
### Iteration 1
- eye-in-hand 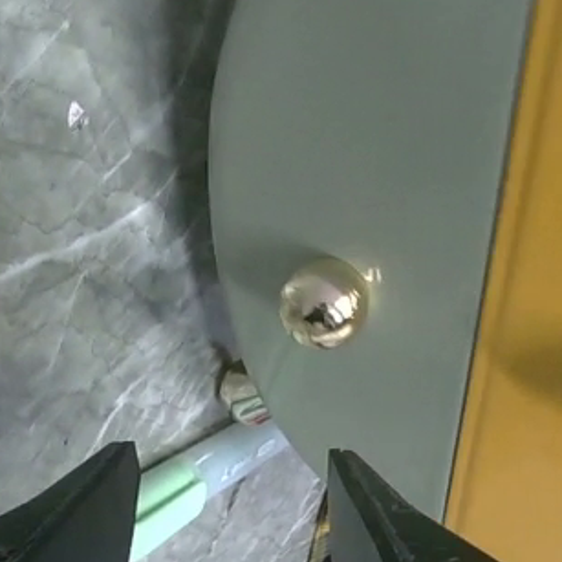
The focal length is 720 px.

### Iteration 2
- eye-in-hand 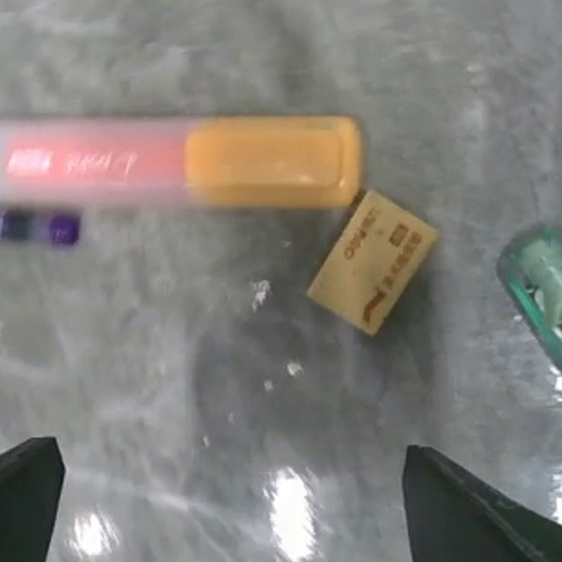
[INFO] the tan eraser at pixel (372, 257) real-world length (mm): 32
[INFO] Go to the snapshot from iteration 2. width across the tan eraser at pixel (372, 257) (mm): 22
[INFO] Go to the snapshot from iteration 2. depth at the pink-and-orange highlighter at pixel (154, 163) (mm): 193
